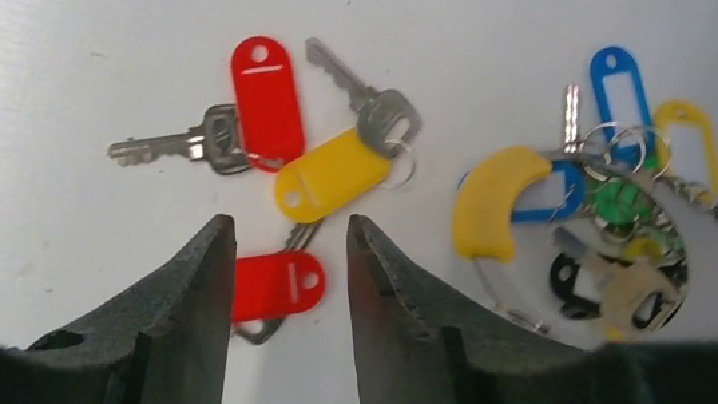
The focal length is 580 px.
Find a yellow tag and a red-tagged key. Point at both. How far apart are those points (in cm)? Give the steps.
Yellow tag: pixel (340, 169), depth ≈ 20.7 cm
Red-tagged key: pixel (265, 95), depth ≈ 20.5 cm
Difference in the image plane ≈ 3.7 cm
Depth difference = 20.7 − 20.5 = 0.2 cm
Total distance = √(difference in the image plane² + depth difference²) = √(3.7² + 0.2²) = 3.7 cm
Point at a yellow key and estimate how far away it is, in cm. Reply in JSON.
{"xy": [682, 114], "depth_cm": 24.3}
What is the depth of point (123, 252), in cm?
19.8
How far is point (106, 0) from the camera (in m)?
0.198
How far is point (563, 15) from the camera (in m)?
0.233
